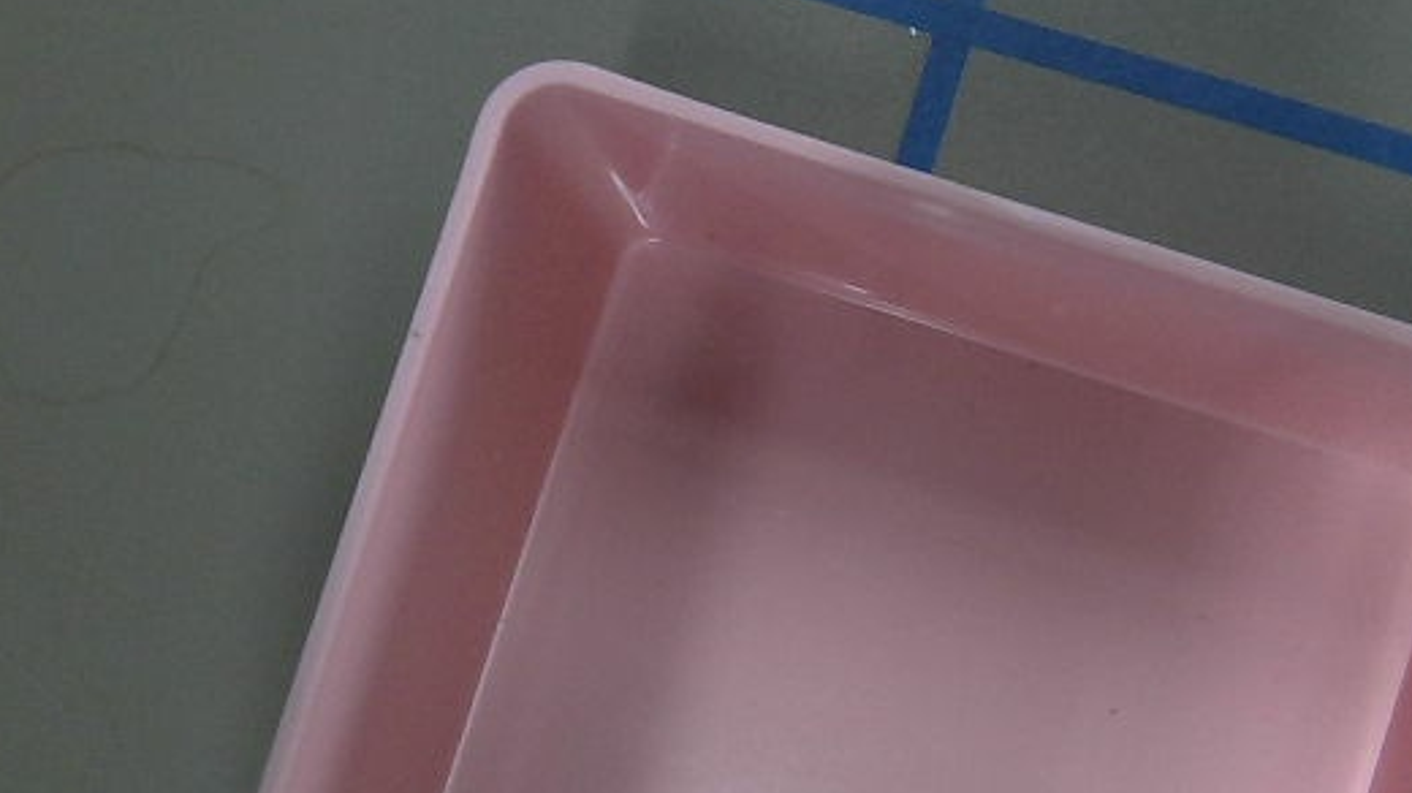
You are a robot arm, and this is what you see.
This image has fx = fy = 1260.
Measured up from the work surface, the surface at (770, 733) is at 0.0 cm.
